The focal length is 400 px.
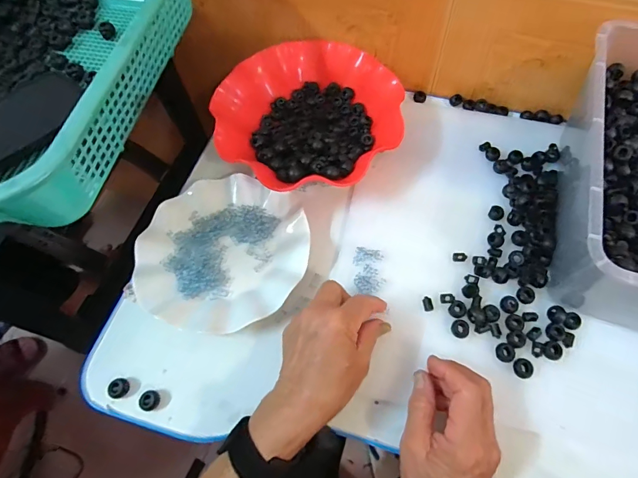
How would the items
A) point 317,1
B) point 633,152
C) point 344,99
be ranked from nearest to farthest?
point 633,152
point 317,1
point 344,99

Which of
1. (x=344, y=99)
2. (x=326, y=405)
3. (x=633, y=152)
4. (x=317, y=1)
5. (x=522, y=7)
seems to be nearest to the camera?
(x=326, y=405)

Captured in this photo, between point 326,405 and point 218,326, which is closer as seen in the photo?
point 326,405

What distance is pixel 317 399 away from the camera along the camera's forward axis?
325 mm

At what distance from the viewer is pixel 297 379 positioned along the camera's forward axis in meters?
0.332

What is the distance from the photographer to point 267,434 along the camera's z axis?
322 millimetres

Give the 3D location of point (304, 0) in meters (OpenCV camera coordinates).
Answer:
(-0.017, -0.301, 0.488)

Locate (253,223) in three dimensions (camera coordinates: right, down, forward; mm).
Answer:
(-73, -20, 470)

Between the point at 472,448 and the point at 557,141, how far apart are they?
1.274 feet

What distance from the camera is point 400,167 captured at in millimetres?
501

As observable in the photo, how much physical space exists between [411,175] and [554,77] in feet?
0.746

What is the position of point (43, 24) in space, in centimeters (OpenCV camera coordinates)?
(-32.4, -25.5, 48.0)

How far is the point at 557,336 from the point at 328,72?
1.378ft

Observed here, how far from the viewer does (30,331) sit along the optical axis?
4.111 feet

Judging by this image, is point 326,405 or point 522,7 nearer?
point 326,405

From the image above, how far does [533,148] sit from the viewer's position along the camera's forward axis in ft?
1.587

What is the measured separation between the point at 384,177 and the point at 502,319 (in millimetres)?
211

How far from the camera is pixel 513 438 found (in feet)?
1.234

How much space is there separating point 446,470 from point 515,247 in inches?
9.19

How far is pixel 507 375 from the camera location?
387 millimetres

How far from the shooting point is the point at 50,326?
1.250 metres

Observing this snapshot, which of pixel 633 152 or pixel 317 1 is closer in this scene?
pixel 633 152

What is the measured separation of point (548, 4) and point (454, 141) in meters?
0.184
